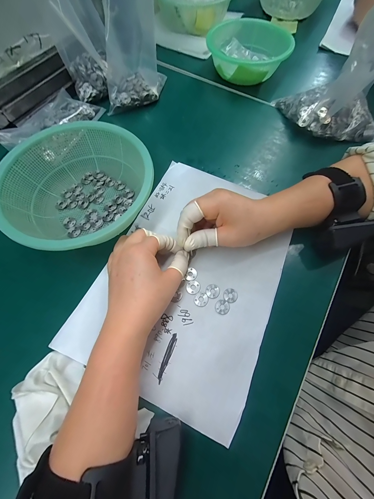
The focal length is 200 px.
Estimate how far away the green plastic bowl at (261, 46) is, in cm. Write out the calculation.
Edges: (206, 46), (294, 46)
Physical size ≈ 17.8 cm
Size in pixels = 294 - 206 = 88 px
Distance from the camera = focal length × physical size / size in pixels = 200 × 17.8 / 88 = 40.5 cm
